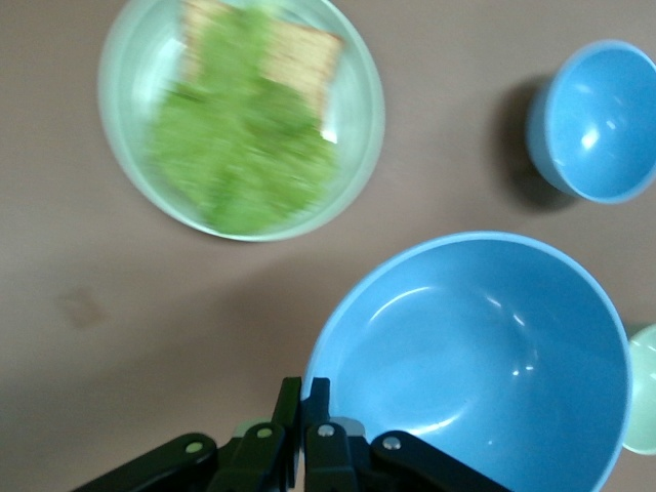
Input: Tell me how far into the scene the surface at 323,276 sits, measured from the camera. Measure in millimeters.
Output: Looks like 343 mm.
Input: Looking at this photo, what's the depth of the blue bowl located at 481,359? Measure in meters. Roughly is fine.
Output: Roughly 0.19 m.
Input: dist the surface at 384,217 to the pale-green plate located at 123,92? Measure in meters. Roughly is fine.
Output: approx 0.22 m
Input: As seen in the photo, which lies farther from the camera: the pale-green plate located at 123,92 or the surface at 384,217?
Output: I think the surface at 384,217.
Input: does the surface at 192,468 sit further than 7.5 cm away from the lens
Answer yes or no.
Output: yes
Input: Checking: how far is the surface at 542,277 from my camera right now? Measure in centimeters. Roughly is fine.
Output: 16 cm, roughly.
